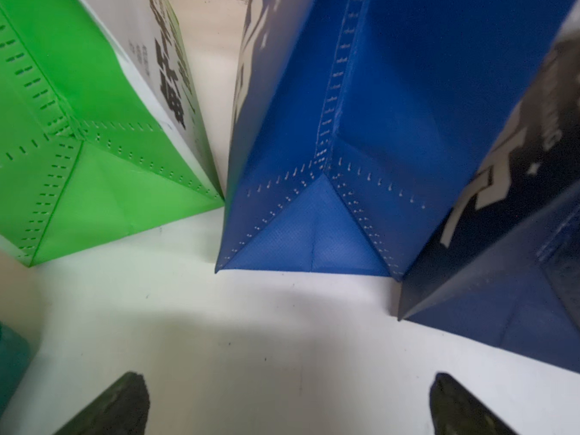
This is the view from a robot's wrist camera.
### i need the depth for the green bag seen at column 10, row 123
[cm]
10.8 cm

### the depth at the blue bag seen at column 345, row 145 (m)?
0.121 m

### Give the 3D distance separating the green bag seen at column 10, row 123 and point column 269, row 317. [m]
0.130 m

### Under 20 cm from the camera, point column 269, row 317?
yep

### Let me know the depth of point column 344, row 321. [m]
0.148 m

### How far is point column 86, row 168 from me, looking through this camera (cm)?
12.9 cm

